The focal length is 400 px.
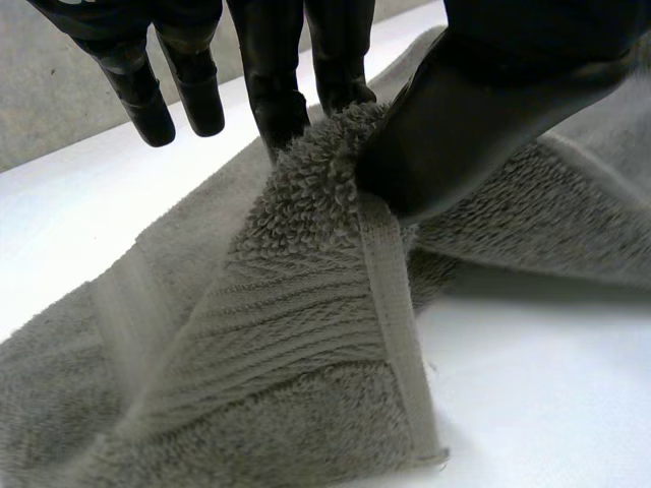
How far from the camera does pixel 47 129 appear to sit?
1.959 ft

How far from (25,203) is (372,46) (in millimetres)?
585

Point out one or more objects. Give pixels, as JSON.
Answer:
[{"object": "towel", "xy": [306, 346]}]

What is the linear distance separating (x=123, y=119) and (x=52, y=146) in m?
0.11

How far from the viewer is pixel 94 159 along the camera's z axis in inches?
21.72

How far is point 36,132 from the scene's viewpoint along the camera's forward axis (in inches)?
23.29

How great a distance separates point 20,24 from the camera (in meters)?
0.53

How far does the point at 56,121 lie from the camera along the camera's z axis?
59.9 cm

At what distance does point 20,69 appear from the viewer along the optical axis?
553 mm

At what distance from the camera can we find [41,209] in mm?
462

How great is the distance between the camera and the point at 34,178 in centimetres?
54.3

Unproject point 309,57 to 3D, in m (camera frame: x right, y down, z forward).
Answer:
(-0.030, -0.344, 0.719)

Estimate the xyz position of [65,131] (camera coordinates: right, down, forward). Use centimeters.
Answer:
(-40.2, -17.9, 60.9)
